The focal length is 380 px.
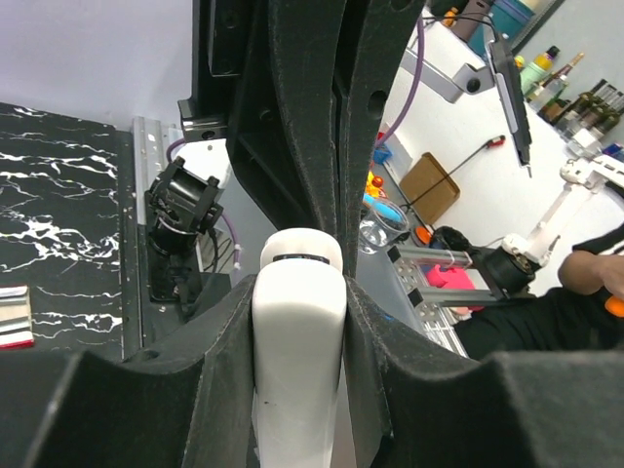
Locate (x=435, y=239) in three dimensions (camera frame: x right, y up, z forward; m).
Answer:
(0.716, -0.012, 2.095)

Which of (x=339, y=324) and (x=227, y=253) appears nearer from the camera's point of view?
(x=339, y=324)

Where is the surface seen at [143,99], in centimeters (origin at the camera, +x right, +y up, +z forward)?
(-28.9, 24.6, 68.0)

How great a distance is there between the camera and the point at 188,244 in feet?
1.78

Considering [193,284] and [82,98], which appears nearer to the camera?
[193,284]

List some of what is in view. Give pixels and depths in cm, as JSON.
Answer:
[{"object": "stapler", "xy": [297, 341], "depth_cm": 11.4}]

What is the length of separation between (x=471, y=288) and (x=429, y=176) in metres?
1.77

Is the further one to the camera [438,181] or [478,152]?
[438,181]

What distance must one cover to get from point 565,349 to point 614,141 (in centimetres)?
191.6

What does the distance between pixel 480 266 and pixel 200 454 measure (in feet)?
3.19

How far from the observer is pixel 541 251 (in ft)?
2.72

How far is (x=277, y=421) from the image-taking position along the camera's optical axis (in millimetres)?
130

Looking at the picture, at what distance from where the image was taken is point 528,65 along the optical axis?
242.9 cm

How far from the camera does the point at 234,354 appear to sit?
0.09m

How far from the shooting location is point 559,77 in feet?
7.50

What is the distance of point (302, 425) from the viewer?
13.2 cm

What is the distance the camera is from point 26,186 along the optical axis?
50.8 centimetres

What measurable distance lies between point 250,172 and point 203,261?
430mm
